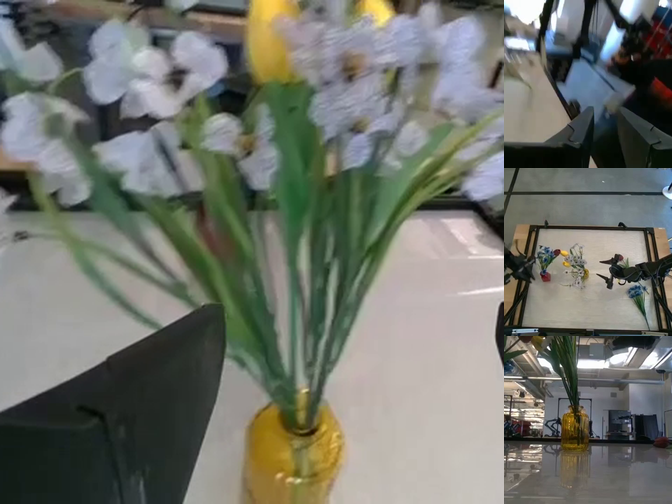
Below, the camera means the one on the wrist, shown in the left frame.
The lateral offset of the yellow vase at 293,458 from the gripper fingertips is 0.023 meters to the left.
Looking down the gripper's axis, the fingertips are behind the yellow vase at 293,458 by 0.104 meters.
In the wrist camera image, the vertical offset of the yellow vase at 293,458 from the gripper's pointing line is 0.147 meters down.
